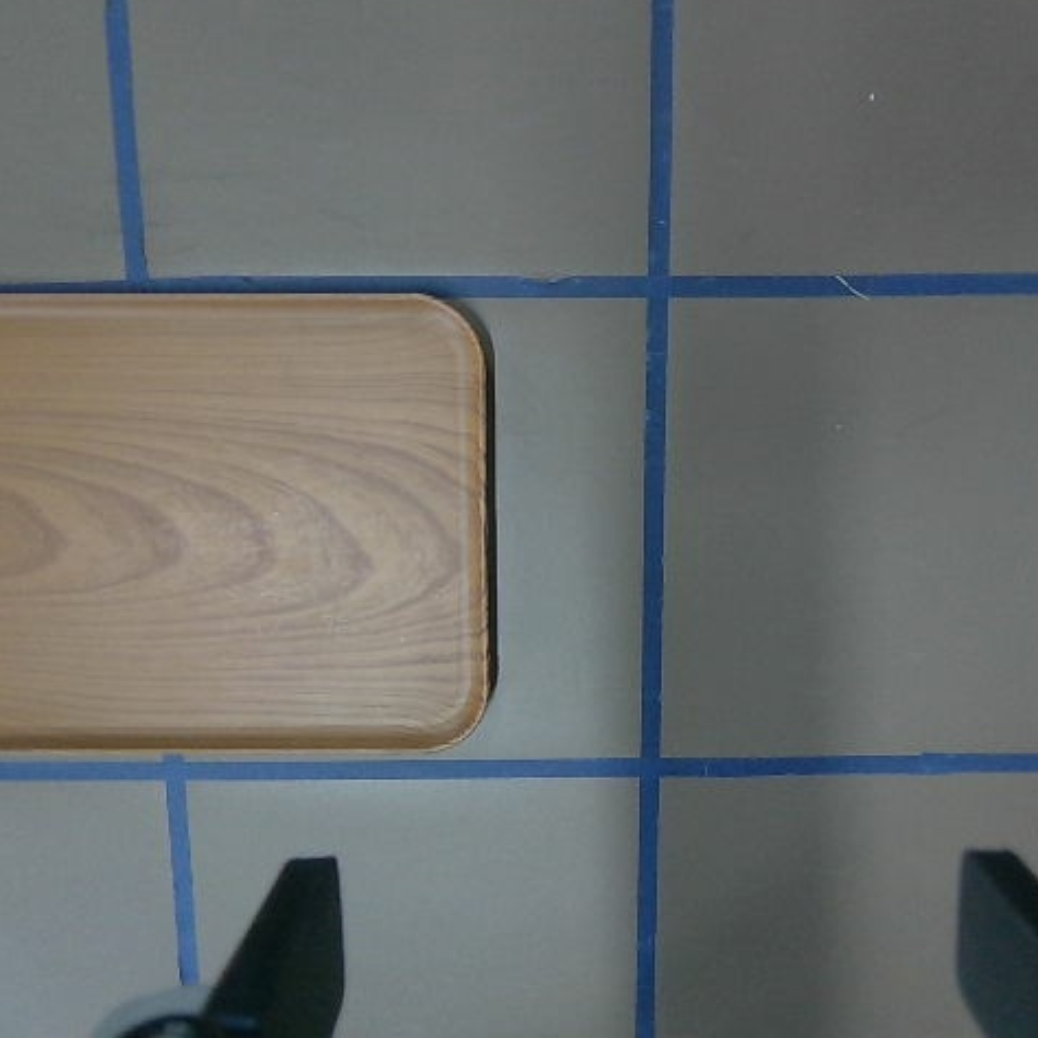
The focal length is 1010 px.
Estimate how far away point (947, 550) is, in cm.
50.0
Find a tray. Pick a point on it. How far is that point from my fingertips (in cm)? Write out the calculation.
Where the fingertips would meet: at (642, 879), depth ≈ 16.0 cm
Tray: at (160, 522), depth ≈ 49.2 cm
Forward = object depth - fingertip depth = 49.2 - 16.0 = 33.2 cm
Right of the fingertips ≈ -20.9 cm
Down from the fingertips ≈ -5.3 cm
Total distance = √(forward² + right² + down²) = √(33.2² + (-20.9)² + (-5.3)²) = 39.6 cm
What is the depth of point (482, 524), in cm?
49.2
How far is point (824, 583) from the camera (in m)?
0.50
